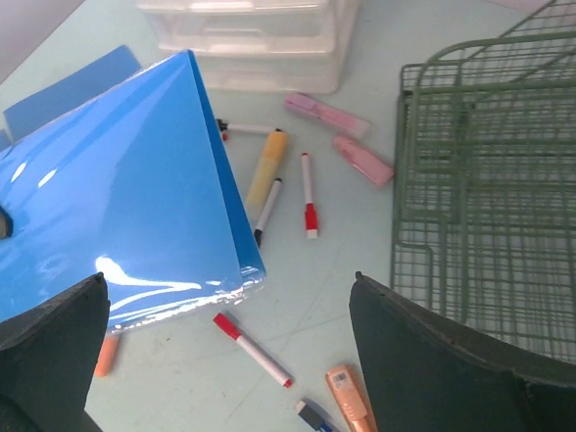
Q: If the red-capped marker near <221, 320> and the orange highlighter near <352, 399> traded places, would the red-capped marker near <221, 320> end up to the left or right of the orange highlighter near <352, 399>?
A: Right.
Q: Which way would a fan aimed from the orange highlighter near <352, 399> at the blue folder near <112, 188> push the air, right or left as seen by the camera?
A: Left.
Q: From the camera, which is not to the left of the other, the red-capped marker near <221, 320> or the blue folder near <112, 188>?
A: The red-capped marker.
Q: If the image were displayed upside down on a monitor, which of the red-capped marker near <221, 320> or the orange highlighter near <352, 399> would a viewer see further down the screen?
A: The red-capped marker.
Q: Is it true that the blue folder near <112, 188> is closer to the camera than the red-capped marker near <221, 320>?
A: Yes.
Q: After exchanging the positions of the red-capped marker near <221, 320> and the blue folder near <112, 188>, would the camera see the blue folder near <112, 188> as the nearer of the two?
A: No.
